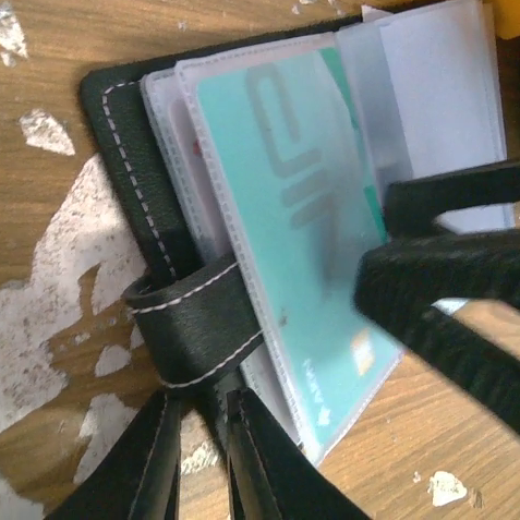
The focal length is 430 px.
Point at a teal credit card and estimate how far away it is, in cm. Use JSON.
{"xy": [290, 171], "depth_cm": 9.6}
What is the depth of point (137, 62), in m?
0.09
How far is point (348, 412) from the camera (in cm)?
10.9
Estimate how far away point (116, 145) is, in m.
0.09
